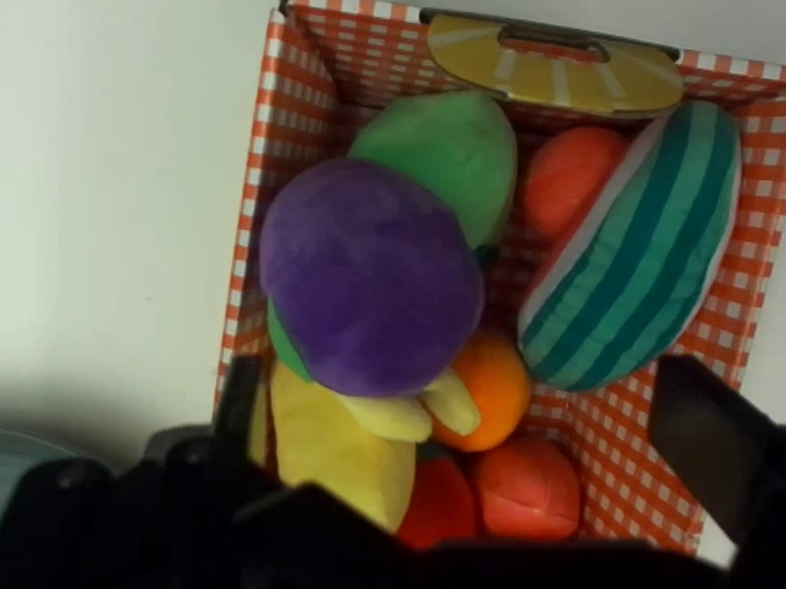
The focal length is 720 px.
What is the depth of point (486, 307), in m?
0.341
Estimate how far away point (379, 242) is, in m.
0.219
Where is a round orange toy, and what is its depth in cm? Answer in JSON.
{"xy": [498, 389], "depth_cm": 30.5}
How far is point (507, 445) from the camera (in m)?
0.326
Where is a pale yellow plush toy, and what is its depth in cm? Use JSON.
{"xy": [332, 447], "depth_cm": 25.0}
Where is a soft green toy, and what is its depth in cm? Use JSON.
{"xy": [454, 142], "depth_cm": 26.7}
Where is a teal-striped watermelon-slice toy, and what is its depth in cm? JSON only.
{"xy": [637, 255], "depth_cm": 24.2}
